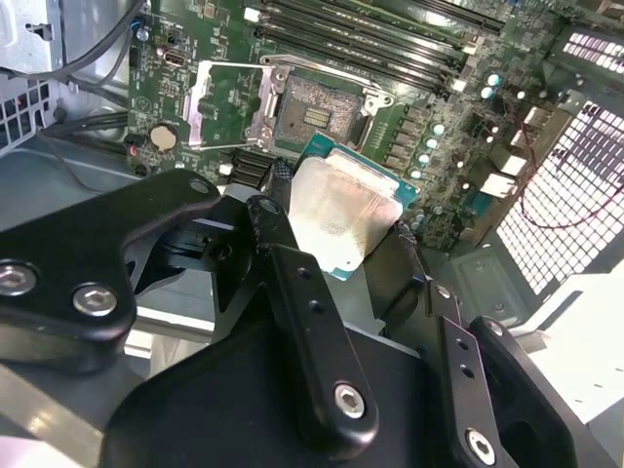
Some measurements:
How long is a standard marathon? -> About 42.2 kilometres
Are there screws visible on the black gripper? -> Yes, several silver screws are visible on the gripper.
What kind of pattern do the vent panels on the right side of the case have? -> They have a grid-like mesh pattern of many small openings.
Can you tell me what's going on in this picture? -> A black robotic gripper is holding a computer processor above an open socket on a green motherboard inside a computer case.
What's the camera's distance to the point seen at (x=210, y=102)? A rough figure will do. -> 30 centimeters
